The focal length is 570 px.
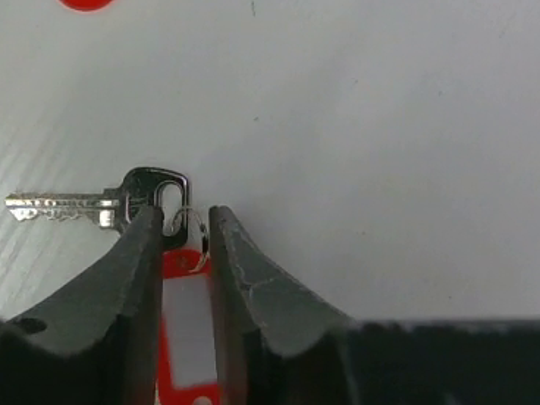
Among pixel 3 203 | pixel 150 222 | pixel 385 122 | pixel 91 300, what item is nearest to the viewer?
pixel 91 300

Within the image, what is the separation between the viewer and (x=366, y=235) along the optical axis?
0.564 feet

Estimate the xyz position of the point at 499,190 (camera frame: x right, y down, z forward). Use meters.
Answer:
(0.068, -0.004, 0.180)

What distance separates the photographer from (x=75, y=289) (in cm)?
8.9

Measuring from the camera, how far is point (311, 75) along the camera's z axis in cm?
17.4

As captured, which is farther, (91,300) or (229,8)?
(229,8)

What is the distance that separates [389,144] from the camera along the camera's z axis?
17.6 cm

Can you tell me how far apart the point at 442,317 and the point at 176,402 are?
7.8cm

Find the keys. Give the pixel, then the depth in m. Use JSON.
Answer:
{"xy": [91, 206], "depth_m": 0.159}

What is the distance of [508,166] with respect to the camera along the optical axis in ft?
0.596

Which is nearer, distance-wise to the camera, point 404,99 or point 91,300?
point 91,300

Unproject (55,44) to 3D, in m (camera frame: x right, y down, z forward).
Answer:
(-0.064, -0.047, 0.161)

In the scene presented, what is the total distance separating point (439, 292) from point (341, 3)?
0.299ft

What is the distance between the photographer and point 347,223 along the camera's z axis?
0.562 ft

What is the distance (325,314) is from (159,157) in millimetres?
94

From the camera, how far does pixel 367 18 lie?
179mm

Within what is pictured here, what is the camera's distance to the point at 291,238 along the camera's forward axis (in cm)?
16.8

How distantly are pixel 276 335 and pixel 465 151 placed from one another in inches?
4.93
